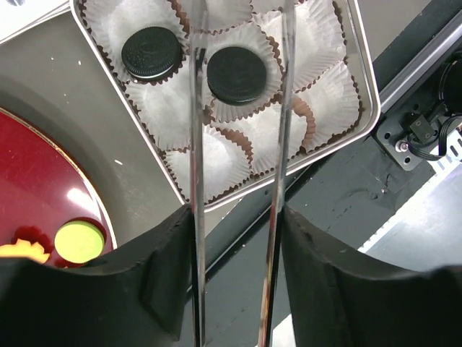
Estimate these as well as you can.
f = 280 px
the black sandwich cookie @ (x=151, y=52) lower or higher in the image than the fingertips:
Higher.
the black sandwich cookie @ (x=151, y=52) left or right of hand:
Left.
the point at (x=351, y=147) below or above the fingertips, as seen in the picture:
Above.
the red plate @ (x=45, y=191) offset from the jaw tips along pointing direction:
70 mm.
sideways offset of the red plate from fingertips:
Left: 176 mm.
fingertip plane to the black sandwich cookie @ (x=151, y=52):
123 mm.
